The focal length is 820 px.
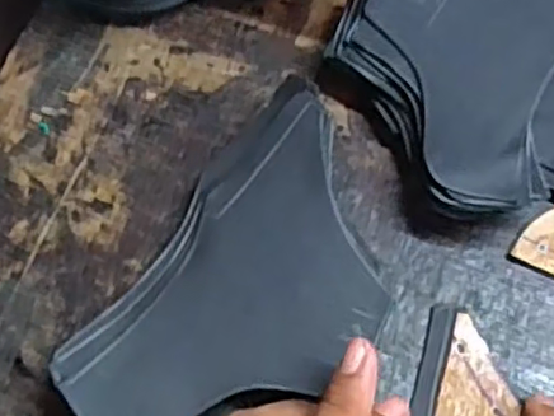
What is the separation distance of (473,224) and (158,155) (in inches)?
5.46

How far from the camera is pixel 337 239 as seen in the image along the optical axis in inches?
12.43

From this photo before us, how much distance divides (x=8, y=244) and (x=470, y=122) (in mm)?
197

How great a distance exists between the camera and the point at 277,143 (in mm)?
331

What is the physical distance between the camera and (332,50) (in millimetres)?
349

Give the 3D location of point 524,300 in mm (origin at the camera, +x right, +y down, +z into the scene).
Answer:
(98, 36, 332)

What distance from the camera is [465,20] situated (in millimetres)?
342

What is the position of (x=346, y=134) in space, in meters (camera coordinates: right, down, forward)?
(0.031, -0.033, 0.361)

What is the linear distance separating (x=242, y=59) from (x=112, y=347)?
0.483 feet

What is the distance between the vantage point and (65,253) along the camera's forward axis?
34.3 centimetres

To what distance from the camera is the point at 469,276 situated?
336 millimetres

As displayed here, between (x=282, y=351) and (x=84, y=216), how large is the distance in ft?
0.35

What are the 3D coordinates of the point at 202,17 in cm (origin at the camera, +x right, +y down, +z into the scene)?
(-3.6, -9.3, 38.7)

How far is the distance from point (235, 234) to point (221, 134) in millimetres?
60

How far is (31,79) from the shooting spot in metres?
0.38

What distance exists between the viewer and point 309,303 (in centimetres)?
30.9

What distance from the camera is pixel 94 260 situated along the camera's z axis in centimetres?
34.3

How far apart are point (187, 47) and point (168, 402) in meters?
0.17
